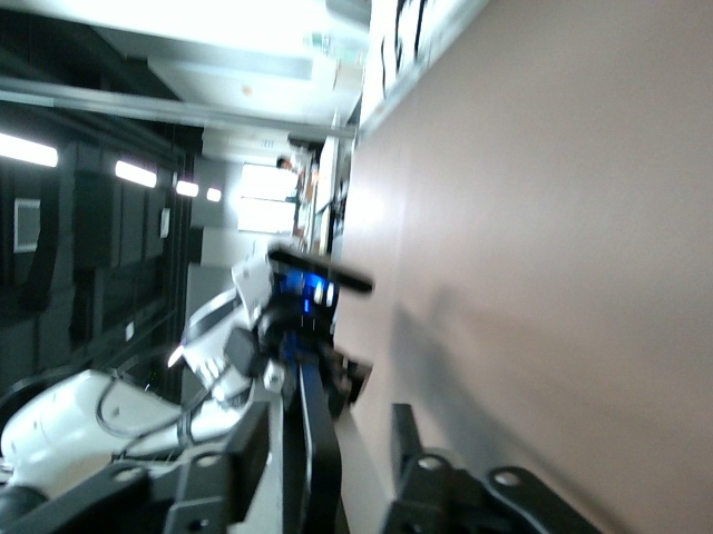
[request] Estimate the distance between the camera and the point at x=485, y=223.
[reply] ~37.9 centimetres
[request] What's the distance from my viewpoint to the handle located at x=312, y=428?
[reply] ~17.5 centimetres
[request] Give the depth of the point at x=248, y=423 relative to the camera.
[reply] ~14.0 centimetres
